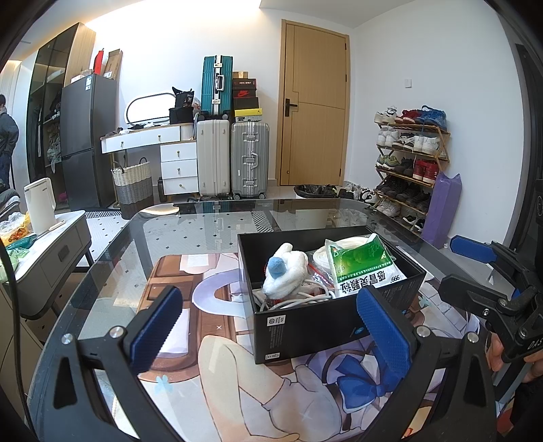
(1) From the camera, how far is the shoe rack in feet? No need to be exact.
Solution: roughly 4 ft
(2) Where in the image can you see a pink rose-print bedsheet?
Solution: I don't see the pink rose-print bedsheet anywhere in the frame.
(3) Can you measure point (253, 177) to the white plush toy at (287, 272) in feet? No need to be exact.
Solution: roughly 6 ft
(4) Checking: how far is point (221, 153) from my camera right now in feet? No need to be exact.
Solution: roughly 6 ft
(5) Which one is more distant from the lens: point (186, 115) or the printed mat at (210, 367)?
Solution: point (186, 115)
(6) Report the point-to-point distance between point (159, 200) and the green-and-white packet at (363, 269). (Unit: feet) No need to be exact.
Solution: roughly 7 ft
